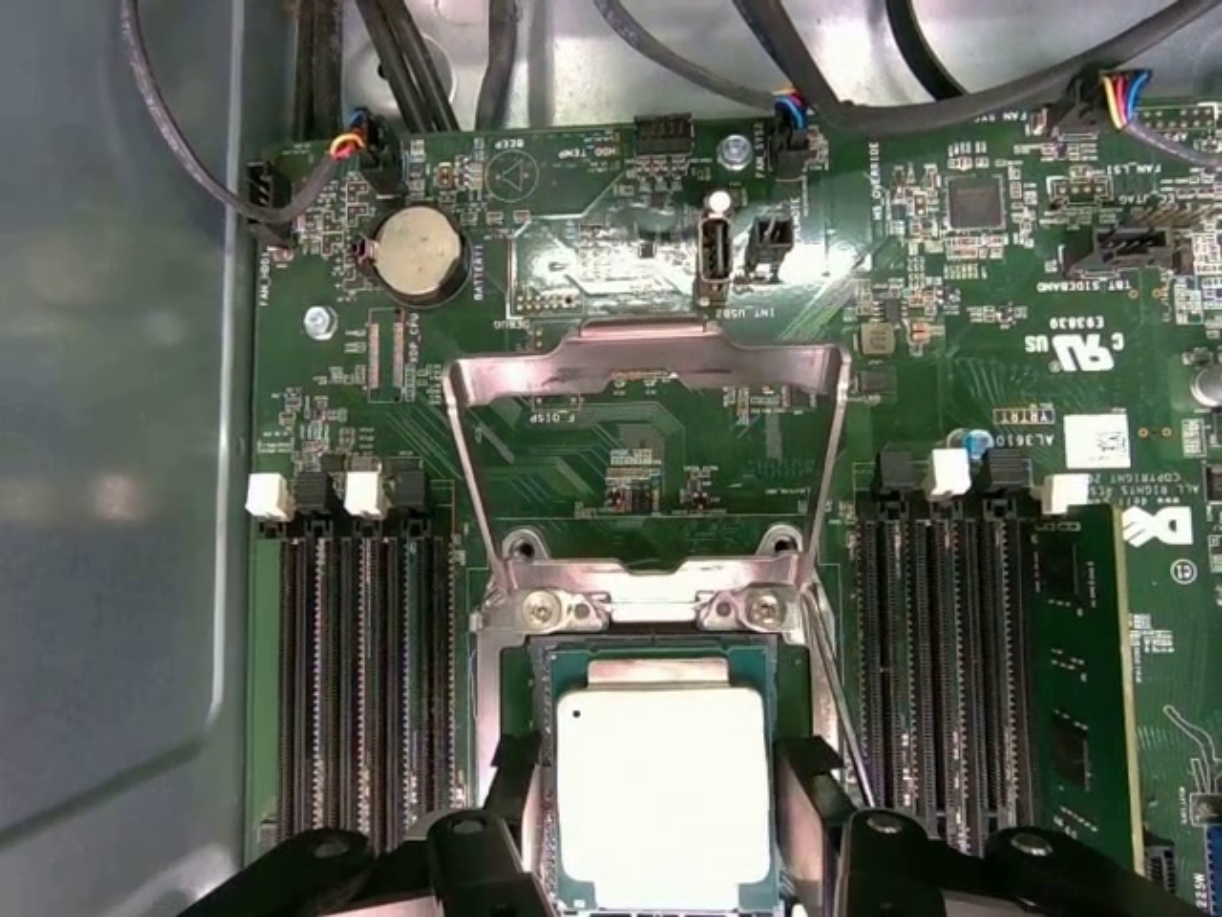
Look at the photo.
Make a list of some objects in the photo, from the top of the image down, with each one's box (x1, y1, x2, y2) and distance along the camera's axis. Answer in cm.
1. black cable: [592, 0, 773, 111]; 17.9 cm
2. black cable: [886, 0, 964, 99]; 17.1 cm
3. black cable: [475, 0, 517, 130]; 18.7 cm
4. black cable: [120, 0, 340, 225]; 13.4 cm
5. black cable: [380, 0, 458, 132]; 18.6 cm
6. black cable: [355, 0, 432, 134]; 18.5 cm
7. black cable: [733, 0, 1222, 138]; 15.6 cm
8. black cable: [292, 0, 317, 141]; 19.0 cm
9. black cable: [313, 0, 342, 138]; 19.2 cm
10. green motherboard: [248, 113, 1222, 913]; 16.2 cm
11. black cable: [1123, 118, 1222, 168]; 14.6 cm
12. silver coin cell battery: [355, 204, 470, 309]; 16.5 cm
13. metal CPU socket bracket: [443, 321, 850, 799]; 15.4 cm

